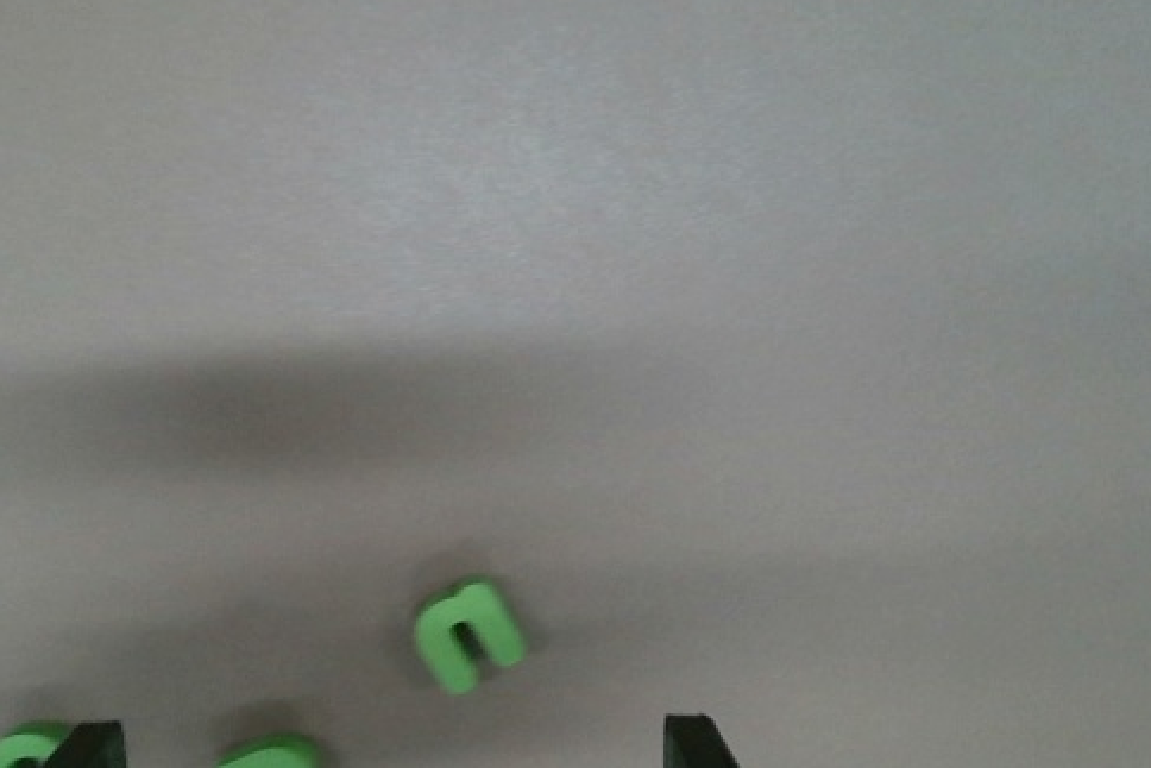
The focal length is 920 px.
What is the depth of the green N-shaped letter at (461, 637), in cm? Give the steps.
Real size ~ 2.1 cm
Endpoints: (425, 660), (507, 611)
Size in pixels = sqrt((507 - 425)**2 + (660 - 611)**2) = 96 px
Depth = focal length * real size / size in pixels = 920 * 2.1 / 96 = 20.1 cm
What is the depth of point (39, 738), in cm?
20.5
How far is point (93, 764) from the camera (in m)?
0.134
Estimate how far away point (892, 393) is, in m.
0.208
